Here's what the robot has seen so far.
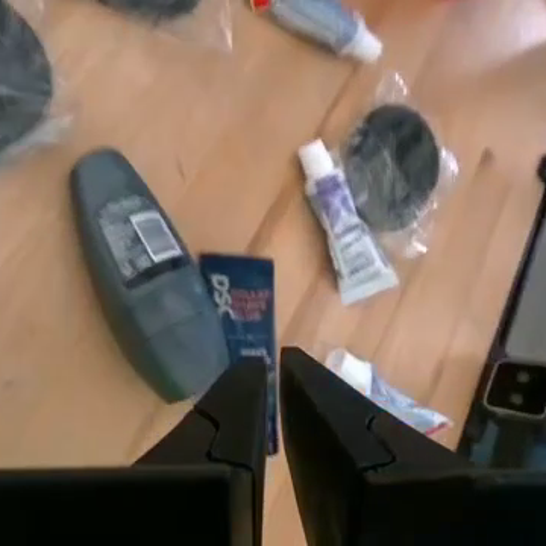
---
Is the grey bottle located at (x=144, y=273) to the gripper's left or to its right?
left
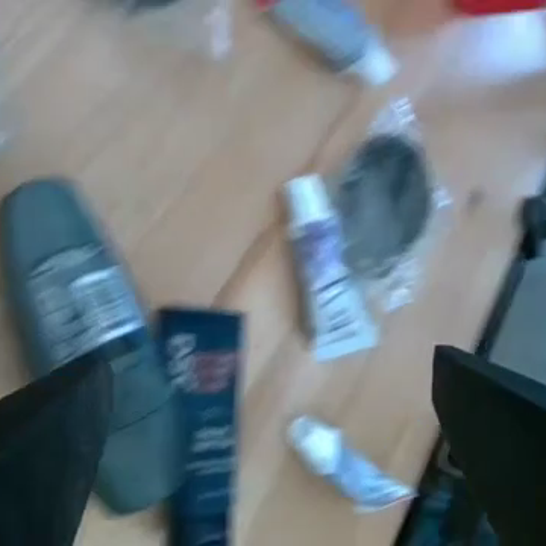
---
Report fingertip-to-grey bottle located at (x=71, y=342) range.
0.073 m
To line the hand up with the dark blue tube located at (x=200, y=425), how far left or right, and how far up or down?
0.020 m left, 0.072 m down
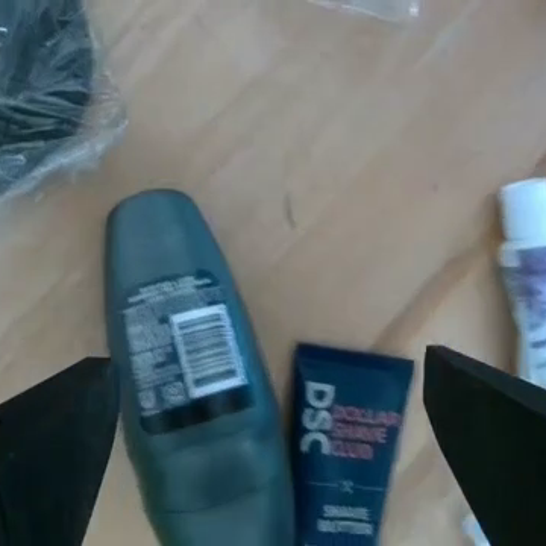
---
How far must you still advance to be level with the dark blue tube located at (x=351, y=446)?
0.041 m
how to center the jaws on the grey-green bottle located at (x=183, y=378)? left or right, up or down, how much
0.021 m left, 0.013 m down
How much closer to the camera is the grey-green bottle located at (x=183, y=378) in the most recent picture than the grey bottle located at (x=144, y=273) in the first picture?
0.074 m
